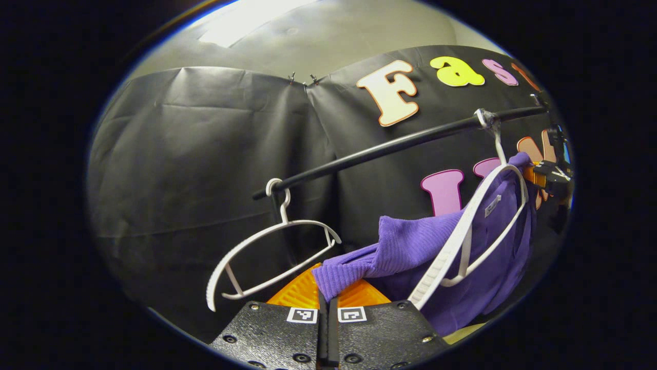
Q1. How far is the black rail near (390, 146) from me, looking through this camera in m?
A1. 0.187 m

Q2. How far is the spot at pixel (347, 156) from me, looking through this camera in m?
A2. 0.215 m

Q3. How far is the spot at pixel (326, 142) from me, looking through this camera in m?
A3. 0.663 m

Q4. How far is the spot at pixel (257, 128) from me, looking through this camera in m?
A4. 0.457 m

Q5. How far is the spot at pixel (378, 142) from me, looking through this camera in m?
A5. 0.562 m

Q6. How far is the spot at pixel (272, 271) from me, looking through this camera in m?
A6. 0.341 m

